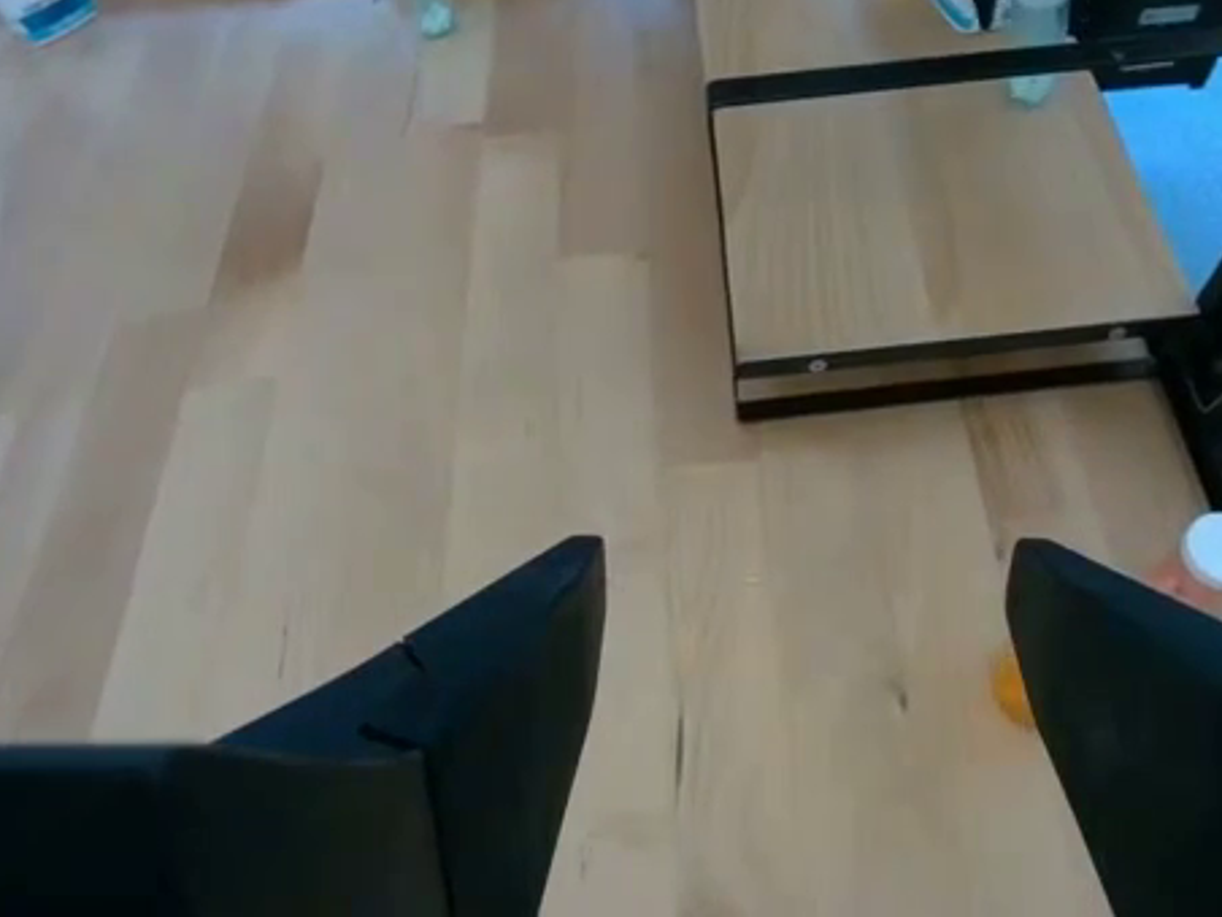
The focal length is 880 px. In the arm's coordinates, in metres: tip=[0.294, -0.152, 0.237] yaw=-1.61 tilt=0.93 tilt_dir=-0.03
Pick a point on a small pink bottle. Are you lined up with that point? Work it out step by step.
Small pink bottle: pixel (1215, 563)
Where the gripper would land, going straight down: (772, 868)
Error right in the picture ≈ 0.153 m
Error up in the picture ≈ 0.084 m
Picture right, in the arm's axes = (cos(yaw), sin(yaw)) = (cos(-1.61), sin(-1.61)) = (-0.039, -0.999)
Picture up, in the arm's axes = (-sin(yaw), cos(yaw)) = (0.999, -0.039)
Move = error right × picture right + error up × picture up = 0.153 × (-0.039, -0.999) + 0.084 × (0.999, -0.039) = (0.078, -0.156) m
Target = tip + move = (0.294, -0.152) + (0.078, -0.156) = (0.372, -0.308) m
Length of the move = √(0.078² + (-0.156)²) = 0.174 m
Lined up (within 0.02 m)? 0.174 ≥ 0.02, so no
